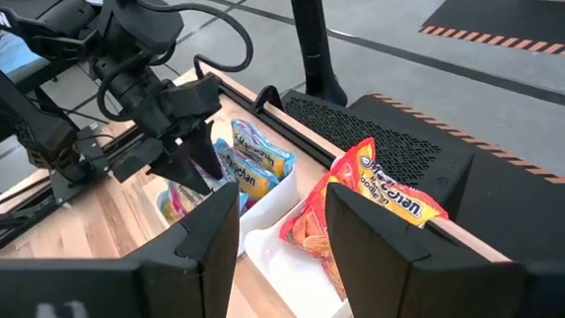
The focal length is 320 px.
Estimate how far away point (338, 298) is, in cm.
39.7
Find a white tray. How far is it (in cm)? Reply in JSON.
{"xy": [290, 269], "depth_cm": 44.2}
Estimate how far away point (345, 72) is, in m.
2.083
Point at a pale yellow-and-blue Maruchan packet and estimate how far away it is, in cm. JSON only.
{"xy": [276, 160], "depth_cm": 47.5}
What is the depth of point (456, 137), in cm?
149.0
